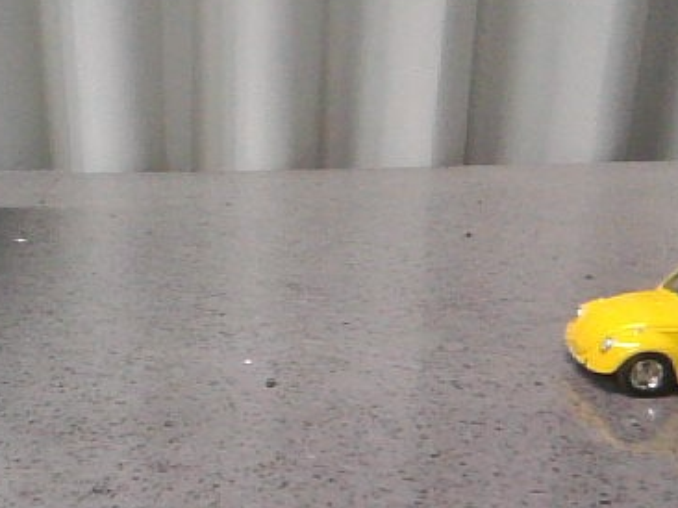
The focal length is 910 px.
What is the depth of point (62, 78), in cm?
74.3
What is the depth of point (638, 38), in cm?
77.5
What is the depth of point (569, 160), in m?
0.72
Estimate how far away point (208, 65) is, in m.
0.77
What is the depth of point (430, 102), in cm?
70.4
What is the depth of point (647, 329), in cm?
31.8
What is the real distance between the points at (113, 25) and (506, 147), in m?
0.34
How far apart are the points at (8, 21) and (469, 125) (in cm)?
39.8
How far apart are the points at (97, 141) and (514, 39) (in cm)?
35.0
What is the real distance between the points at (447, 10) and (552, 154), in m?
0.14
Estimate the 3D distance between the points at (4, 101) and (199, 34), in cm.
17.2
